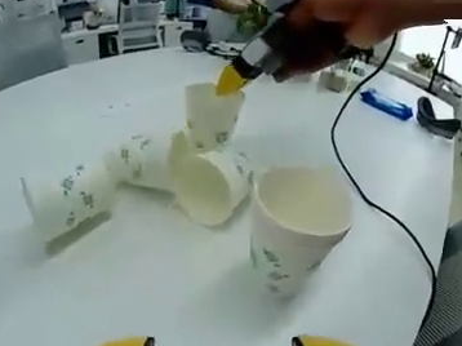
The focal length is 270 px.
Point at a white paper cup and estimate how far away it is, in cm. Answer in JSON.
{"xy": [142, 160], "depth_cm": 28.7}
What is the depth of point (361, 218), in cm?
31.6
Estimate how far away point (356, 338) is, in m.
0.20
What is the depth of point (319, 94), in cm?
69.7
